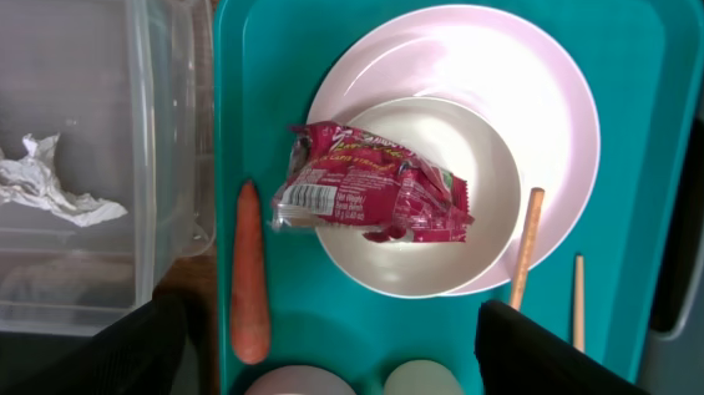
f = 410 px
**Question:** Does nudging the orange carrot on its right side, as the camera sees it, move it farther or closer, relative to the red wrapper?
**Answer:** Farther.

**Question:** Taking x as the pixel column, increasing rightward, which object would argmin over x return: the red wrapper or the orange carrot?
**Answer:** The orange carrot.

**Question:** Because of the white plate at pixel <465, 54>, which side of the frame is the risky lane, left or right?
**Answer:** Right.

